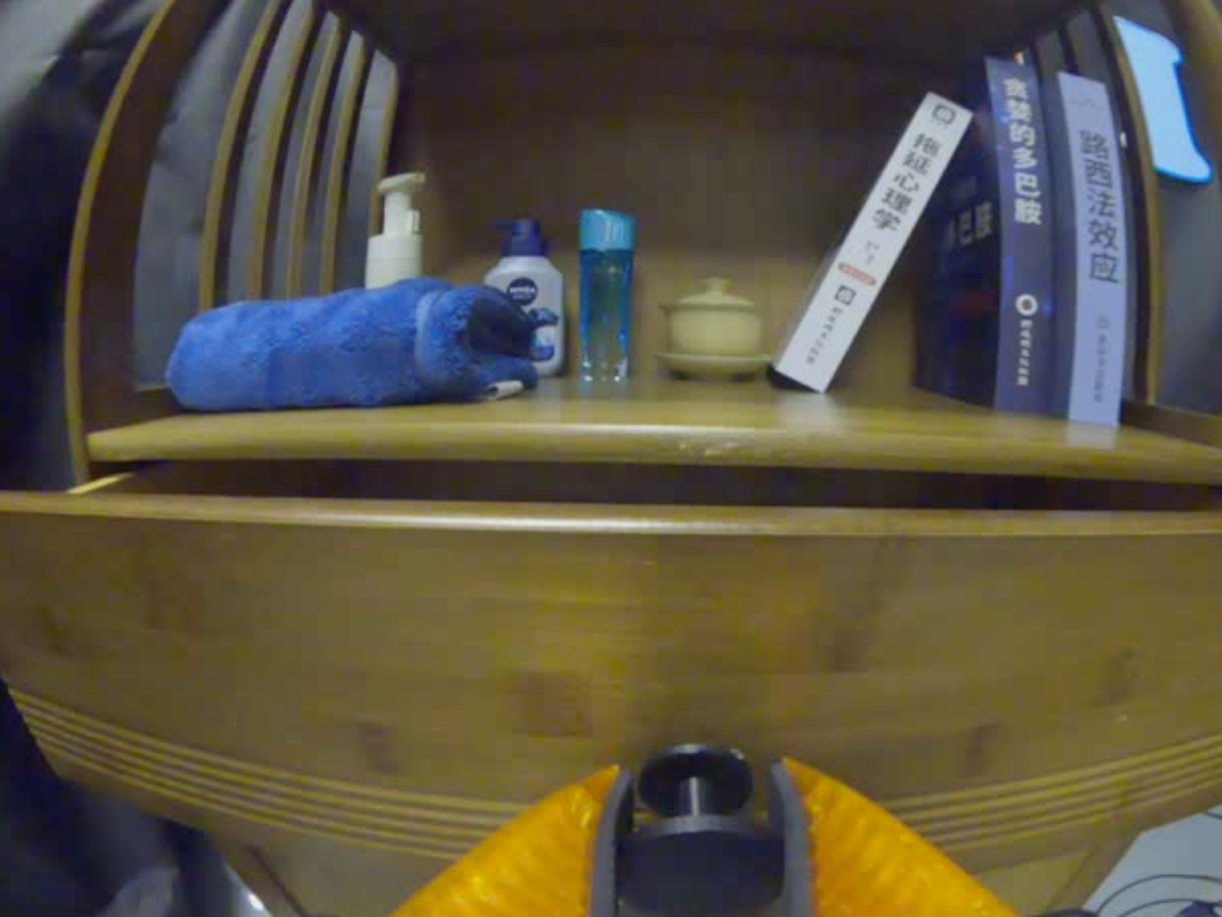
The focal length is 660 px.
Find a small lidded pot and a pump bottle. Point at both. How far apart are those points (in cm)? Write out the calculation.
Small lidded pot: pixel (713, 320), depth ≈ 41.7 cm
Pump bottle: pixel (393, 229), depth ≈ 39.8 cm
Offset across the image ≈ 24.9 cm
Depth offset = 41.7 - 39.8 = 1.9 cm
Distance = √(offset across the image² + depth offset²) = √(24.9² + 1.9²) = 25.0 cm
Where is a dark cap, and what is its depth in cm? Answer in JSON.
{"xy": [527, 239], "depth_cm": 42.9}
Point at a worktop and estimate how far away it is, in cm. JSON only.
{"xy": [692, 432], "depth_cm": 20.4}
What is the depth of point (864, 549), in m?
0.147
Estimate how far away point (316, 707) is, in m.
0.155
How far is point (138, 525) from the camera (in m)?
0.138
